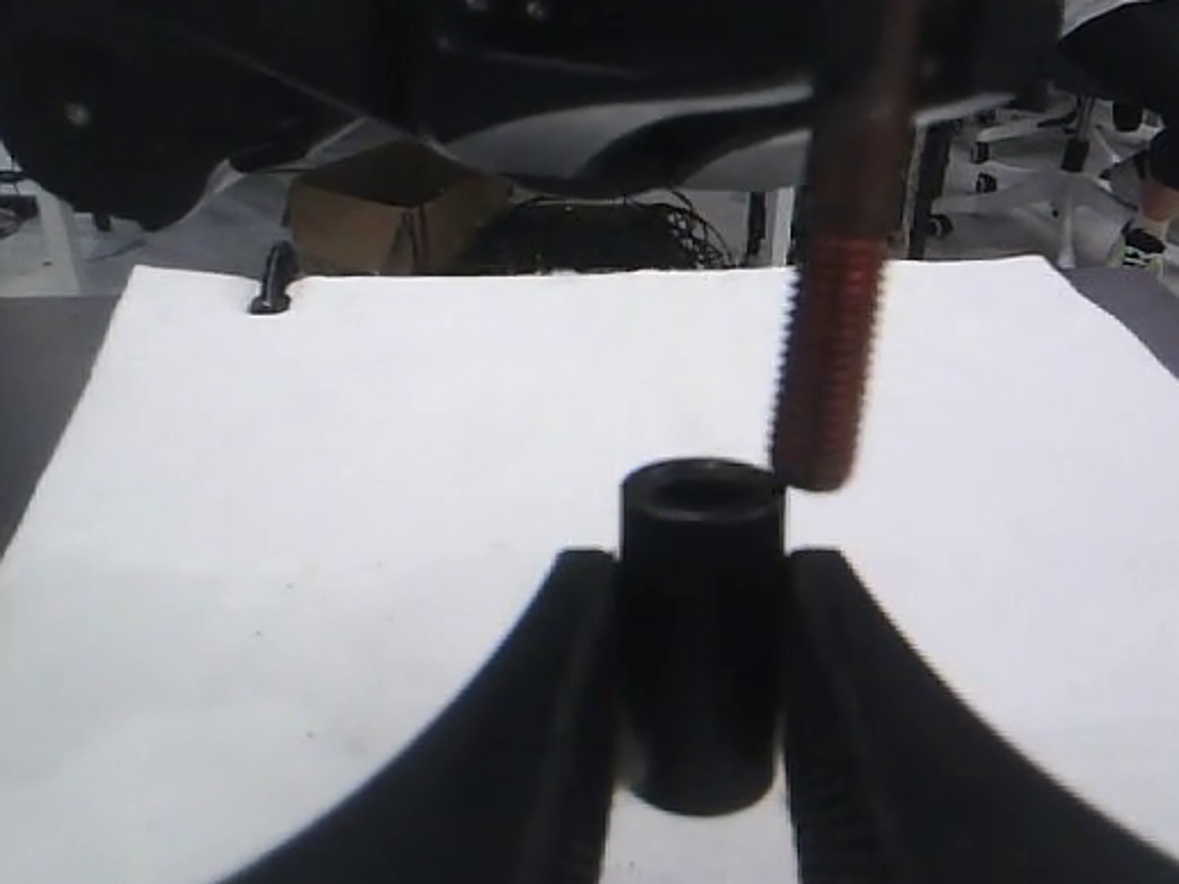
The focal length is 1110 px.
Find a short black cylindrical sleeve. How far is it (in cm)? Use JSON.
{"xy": [700, 537], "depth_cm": 10.6}
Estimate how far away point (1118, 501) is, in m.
0.54
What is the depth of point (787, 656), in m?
0.11
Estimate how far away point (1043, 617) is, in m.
0.46
